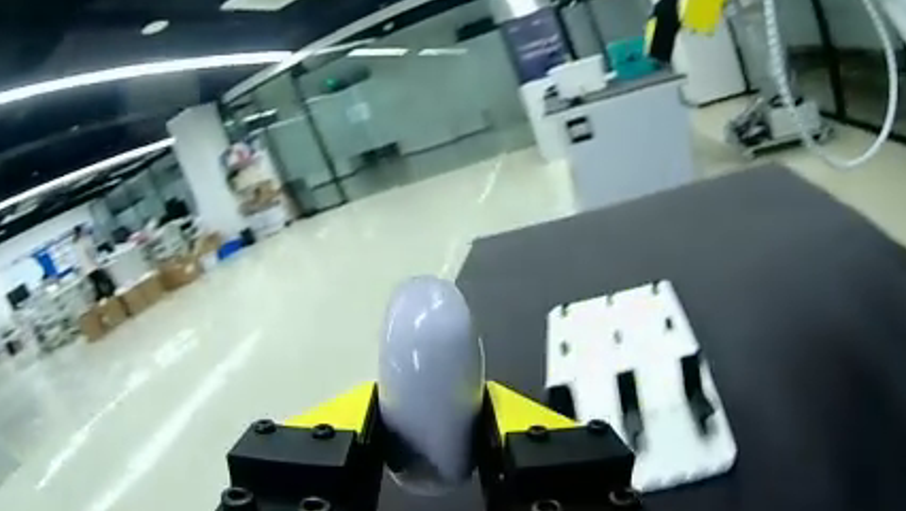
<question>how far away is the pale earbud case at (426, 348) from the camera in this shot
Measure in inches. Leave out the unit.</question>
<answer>4.0</answer>
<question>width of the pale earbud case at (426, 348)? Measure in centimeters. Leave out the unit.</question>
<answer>2.5</answer>
